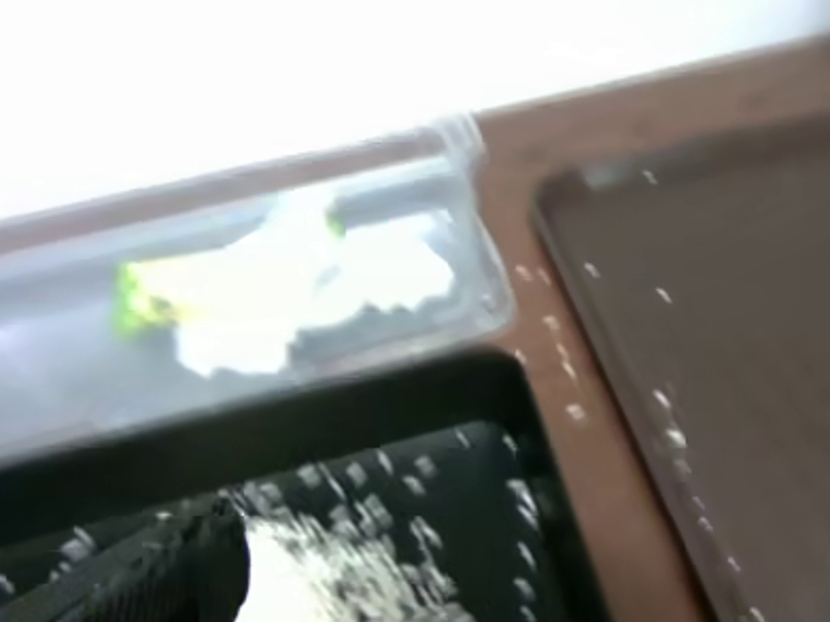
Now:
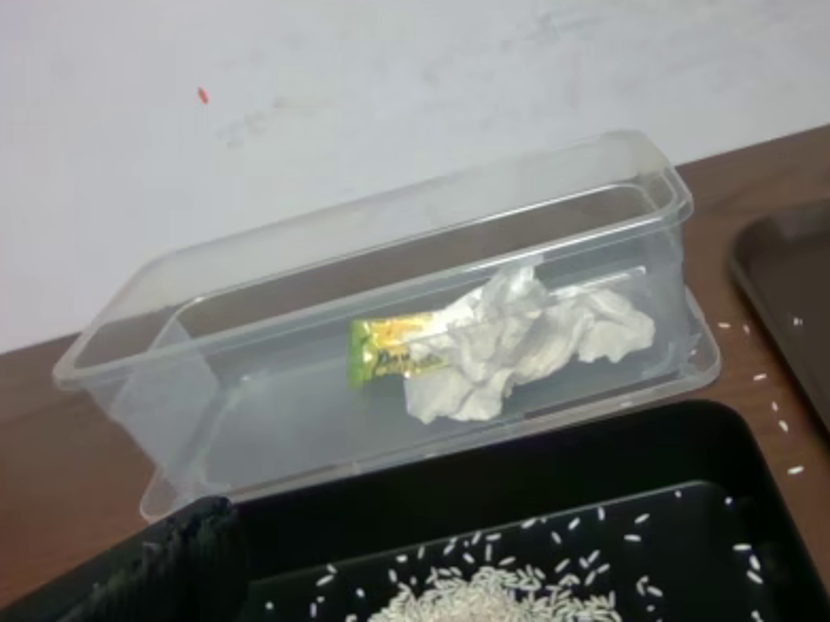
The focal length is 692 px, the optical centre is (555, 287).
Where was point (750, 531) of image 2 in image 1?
[526, 468]
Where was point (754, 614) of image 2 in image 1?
[520, 545]
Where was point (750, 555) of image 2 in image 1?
[522, 490]
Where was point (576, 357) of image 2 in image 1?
[368, 302]
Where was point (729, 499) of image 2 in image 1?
[508, 438]
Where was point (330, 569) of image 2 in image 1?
[76, 533]
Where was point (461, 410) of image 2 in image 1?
[244, 360]
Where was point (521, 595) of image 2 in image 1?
[292, 545]
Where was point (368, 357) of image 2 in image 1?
[136, 304]
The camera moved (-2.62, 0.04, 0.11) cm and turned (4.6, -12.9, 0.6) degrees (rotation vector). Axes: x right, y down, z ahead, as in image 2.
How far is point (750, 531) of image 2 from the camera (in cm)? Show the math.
In image 1: (526, 468)
Lens distortion: small
Corrected for the turn = (526, 468) rotated by (-4.6, 12.9, -0.6) degrees = (687, 532)
Disparity in x = 687 - 750 = -63 px
Pixels from centre = 687 - 555 = 132 px
Depth = (focal length * move right - pixels from centre * move ahead) / disparity = (692 * (-2.62) - 132 * 0.11) / (-63) = (-1813.04 - 14.52) / (-63) = -1827.56 / (-63) = 29.0 cm
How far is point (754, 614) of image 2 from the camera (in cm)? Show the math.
In image 1: (520, 545)
Lens distortion: small
Corrected for the turn = (520, 545) rotated by (-4.6, 12.9, -0.6) degrees = (682, 615)
Disparity in x = 682 - 754 = -72 px
Pixels from centre = 682 - 555 = 127 px
Depth = (focal length * move right - pixels from centre * move ahead) / disparity = (692 * (-2.62) - 127 * 0.11) / (-72) = (-1813.04 - 13.97) / (-72) = -1827.01 / (-72) = 25.4 cm
